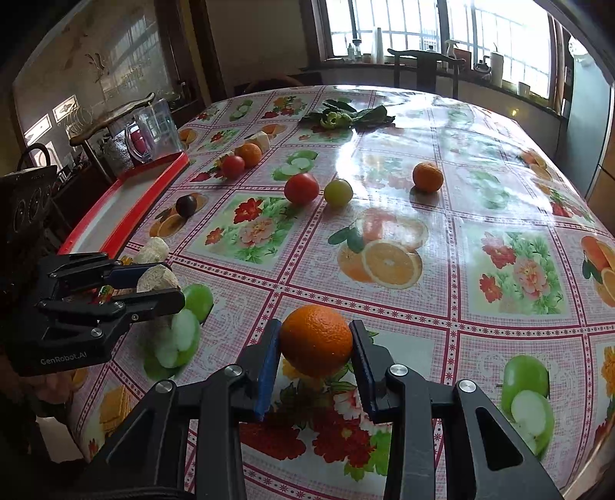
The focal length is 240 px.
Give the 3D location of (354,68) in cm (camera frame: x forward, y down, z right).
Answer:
(114.7, -129.6, 27.0)

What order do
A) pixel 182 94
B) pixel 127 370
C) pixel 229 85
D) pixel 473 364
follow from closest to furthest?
pixel 473 364, pixel 127 370, pixel 182 94, pixel 229 85

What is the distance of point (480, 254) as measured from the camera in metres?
0.163

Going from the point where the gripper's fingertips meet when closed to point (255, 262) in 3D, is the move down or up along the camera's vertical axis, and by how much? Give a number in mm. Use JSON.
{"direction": "up", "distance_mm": 38}

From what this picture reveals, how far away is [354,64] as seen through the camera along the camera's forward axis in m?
1.127

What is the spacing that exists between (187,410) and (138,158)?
1.833ft

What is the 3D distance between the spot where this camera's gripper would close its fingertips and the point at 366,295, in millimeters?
47

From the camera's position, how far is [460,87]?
904 mm

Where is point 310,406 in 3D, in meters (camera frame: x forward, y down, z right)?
(0.114, 0.078, -0.002)

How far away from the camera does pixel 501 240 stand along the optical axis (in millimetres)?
164

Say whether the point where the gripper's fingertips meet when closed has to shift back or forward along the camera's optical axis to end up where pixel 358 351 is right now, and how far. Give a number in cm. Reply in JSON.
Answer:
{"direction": "back", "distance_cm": 3.7}

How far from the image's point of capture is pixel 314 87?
462mm

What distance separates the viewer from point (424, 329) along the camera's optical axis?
5.29 inches

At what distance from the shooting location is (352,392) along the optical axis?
0.384 ft

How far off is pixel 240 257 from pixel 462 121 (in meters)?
0.458

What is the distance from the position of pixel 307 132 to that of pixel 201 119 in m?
0.331

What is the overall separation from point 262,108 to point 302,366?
56.2 centimetres

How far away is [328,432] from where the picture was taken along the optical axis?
0.338 ft

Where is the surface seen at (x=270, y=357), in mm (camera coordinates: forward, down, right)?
(91, 38, -18)

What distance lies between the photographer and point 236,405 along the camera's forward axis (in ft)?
0.208

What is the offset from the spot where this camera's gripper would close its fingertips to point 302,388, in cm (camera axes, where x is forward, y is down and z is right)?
(-0.7, 3.4, -0.7)

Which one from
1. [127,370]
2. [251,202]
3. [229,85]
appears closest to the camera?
[127,370]

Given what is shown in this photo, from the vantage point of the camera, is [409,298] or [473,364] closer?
[473,364]

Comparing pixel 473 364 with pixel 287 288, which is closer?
pixel 473 364

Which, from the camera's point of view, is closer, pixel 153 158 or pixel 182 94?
pixel 153 158

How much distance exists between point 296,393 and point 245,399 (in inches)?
2.42

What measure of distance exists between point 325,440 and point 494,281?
162 millimetres
